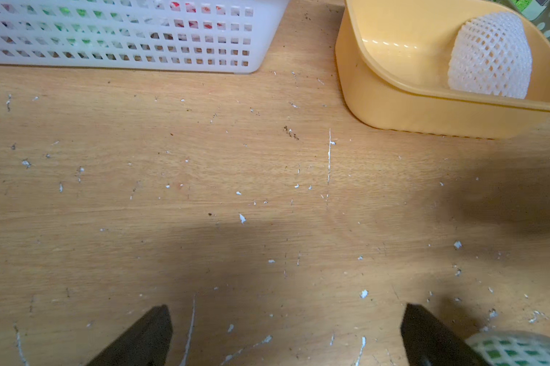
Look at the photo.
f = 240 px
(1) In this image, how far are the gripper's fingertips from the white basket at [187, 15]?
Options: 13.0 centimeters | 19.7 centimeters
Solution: 19.7 centimeters
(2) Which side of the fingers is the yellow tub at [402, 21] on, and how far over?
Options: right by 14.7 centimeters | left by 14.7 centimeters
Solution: right by 14.7 centimeters
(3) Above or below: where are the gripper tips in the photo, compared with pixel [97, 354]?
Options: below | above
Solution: above
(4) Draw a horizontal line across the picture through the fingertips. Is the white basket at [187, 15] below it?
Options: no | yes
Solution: no
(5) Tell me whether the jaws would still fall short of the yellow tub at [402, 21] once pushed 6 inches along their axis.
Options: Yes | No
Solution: Yes
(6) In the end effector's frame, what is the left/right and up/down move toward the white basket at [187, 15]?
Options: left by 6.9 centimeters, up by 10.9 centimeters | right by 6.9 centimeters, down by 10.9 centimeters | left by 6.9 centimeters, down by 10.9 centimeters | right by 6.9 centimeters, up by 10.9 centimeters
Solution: left by 6.9 centimeters, up by 10.9 centimeters
